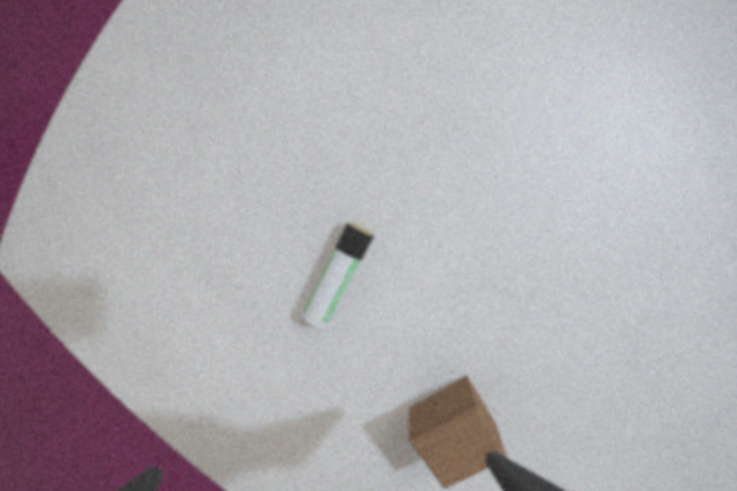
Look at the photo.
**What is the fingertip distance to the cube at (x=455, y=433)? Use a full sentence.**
Distance from the claw tips to the cube at (x=455, y=433) is estimated at 79 millimetres.

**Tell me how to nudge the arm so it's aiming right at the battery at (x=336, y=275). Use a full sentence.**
The planar move that aligns the end effector with the battery at (x=336, y=275) is 7 millimetres to the right and 54 millimetres up.

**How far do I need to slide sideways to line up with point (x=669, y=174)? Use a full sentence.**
Measured sideways from the fingers, the position of point (x=669, y=174) is 176 millimetres to the right.

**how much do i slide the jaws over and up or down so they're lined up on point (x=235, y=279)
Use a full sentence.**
The planar move that aligns the end effector with point (x=235, y=279) is 43 millimetres to the left and 50 millimetres up.

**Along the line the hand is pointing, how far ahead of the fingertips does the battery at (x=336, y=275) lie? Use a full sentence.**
Along the gripper's pointing direction, the battery at (x=336, y=275) lies ahead of the fingertips by 74 millimetres.

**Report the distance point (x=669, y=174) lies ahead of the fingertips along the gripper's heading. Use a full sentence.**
The approach depth from the fingertips to point (x=669, y=174) is about 47 millimetres.

